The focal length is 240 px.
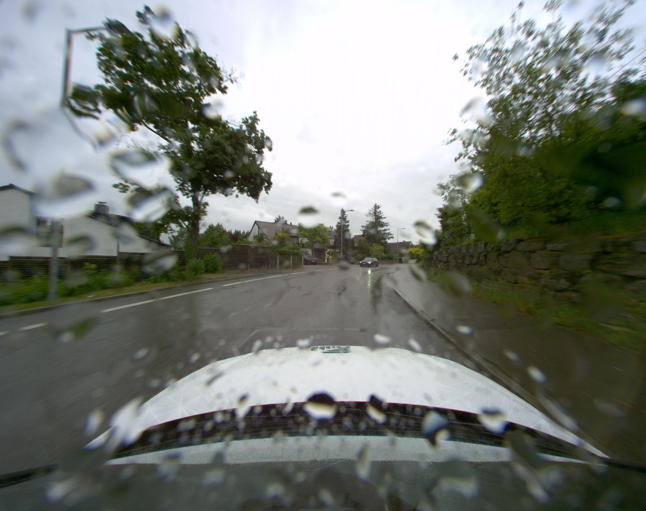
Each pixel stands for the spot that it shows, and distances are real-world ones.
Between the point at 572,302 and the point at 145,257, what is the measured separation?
800 inches

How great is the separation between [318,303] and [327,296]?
124 cm

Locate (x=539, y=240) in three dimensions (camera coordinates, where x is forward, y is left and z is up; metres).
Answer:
(6.56, -5.74, 0.36)

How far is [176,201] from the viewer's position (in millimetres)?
11900

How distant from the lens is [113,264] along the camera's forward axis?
15031 mm

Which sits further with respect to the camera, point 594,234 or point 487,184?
point 487,184

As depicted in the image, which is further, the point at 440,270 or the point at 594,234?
the point at 440,270

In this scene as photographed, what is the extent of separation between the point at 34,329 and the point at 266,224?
4115 cm

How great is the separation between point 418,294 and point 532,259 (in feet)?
11.5

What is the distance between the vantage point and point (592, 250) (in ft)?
16.4

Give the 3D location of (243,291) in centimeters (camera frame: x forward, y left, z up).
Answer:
(947, 329, -146)

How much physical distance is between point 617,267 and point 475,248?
5.27 meters

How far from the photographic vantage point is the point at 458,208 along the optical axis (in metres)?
12.7

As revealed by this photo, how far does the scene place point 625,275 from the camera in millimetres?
4463

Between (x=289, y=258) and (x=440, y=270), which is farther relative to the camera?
(x=289, y=258)

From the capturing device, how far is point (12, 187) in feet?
53.8

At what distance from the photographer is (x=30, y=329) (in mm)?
4528

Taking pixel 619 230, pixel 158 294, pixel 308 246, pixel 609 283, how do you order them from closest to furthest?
pixel 609 283, pixel 619 230, pixel 158 294, pixel 308 246

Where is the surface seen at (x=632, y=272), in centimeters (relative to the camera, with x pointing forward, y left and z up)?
(414, -522, -31)

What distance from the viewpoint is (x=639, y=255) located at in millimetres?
4103

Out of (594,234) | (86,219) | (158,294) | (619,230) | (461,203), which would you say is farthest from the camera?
(86,219)

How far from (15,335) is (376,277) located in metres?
16.4

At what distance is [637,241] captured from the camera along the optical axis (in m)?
4.17
